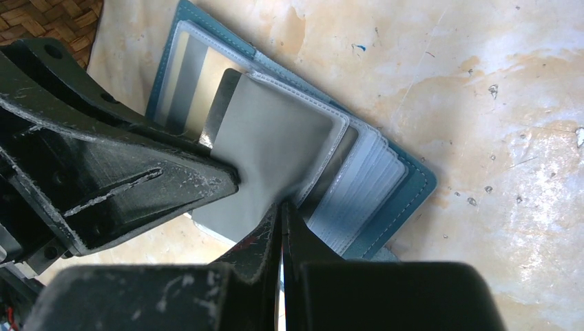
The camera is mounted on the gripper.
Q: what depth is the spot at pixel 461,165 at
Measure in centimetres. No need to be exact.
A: 12 centimetres
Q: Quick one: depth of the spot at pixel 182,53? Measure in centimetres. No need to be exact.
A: 16 centimetres
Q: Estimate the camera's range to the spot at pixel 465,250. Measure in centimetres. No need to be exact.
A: 12 centimetres
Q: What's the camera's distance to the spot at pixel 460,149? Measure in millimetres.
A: 116 millimetres
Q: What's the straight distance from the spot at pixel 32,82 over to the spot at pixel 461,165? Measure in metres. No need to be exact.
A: 0.18 metres
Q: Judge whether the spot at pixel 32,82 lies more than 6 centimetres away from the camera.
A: yes
